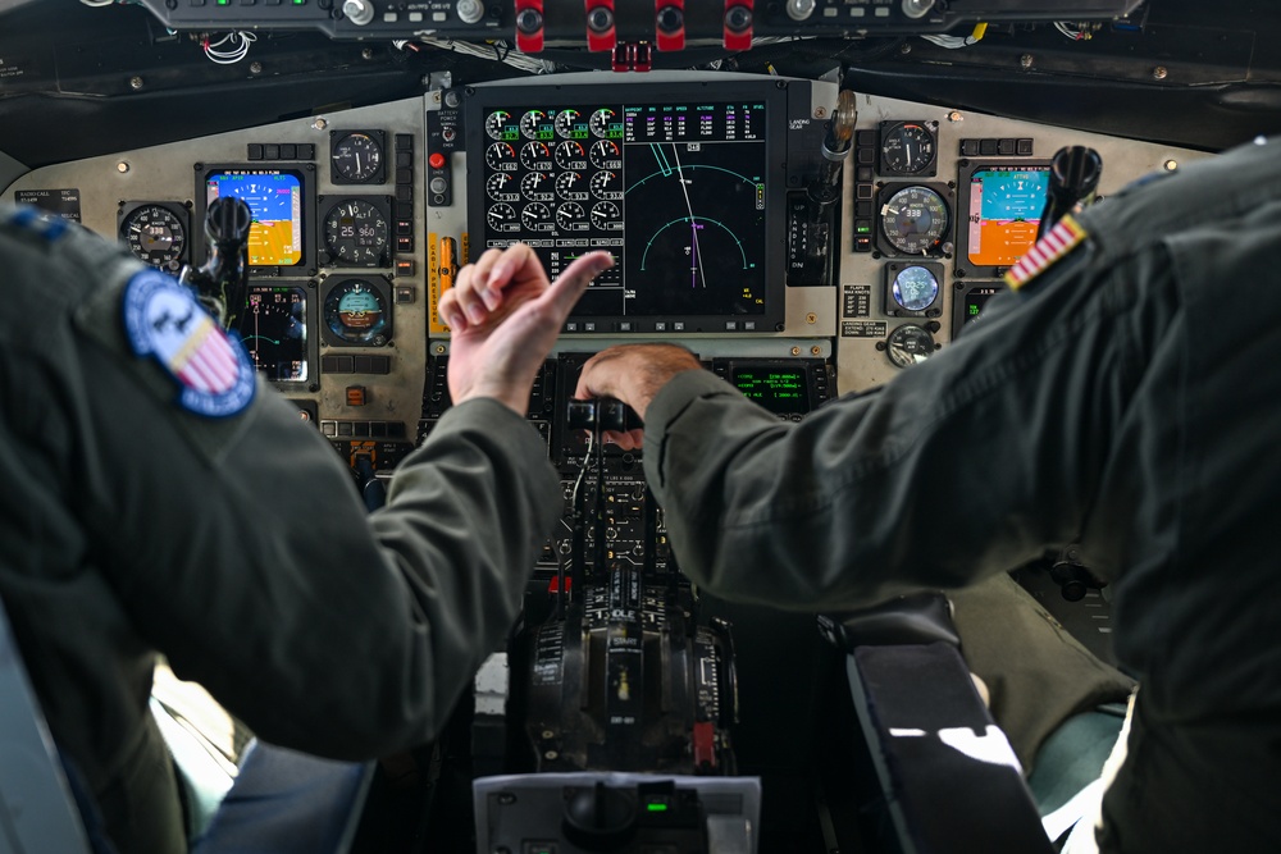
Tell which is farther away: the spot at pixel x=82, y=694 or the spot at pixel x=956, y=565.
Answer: spot at pixel x=956, y=565
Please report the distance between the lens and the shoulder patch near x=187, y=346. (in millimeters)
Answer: 806
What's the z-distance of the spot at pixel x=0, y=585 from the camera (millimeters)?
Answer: 763
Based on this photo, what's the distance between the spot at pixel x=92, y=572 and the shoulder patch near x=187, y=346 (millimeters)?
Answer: 133
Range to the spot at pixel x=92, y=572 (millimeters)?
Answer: 792
